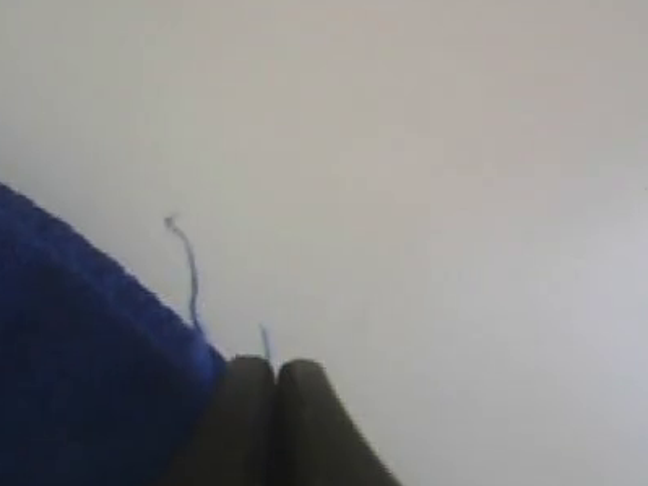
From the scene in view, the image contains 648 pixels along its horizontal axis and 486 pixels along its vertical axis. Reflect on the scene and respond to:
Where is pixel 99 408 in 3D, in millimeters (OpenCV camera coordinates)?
(-45, 34, 161)

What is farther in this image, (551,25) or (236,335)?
(551,25)

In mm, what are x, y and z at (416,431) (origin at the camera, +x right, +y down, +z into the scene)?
(21, 43, 188)

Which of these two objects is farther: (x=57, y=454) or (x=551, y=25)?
(x=551, y=25)

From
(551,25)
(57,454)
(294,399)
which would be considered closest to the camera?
(294,399)

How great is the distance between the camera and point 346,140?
19.8 cm

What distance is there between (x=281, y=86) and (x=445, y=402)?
85 mm

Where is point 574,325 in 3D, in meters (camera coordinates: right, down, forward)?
(0.062, 0.020, 0.206)

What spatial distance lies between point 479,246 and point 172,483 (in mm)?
134

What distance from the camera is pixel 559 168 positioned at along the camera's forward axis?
215 millimetres

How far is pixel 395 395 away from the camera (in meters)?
0.189

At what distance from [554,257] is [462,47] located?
0.196 feet

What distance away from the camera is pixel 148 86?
0.610 feet

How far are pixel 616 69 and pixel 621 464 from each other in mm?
105

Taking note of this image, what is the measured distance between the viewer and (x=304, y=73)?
0.199m

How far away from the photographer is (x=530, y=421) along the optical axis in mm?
197

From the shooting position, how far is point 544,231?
20.9 centimetres

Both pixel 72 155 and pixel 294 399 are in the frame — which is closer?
pixel 294 399

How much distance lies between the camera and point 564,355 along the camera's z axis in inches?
8.01

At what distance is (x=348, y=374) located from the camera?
0.186 m

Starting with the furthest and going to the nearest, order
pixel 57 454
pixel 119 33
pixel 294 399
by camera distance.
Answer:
1. pixel 119 33
2. pixel 57 454
3. pixel 294 399

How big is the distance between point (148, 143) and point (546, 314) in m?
0.106
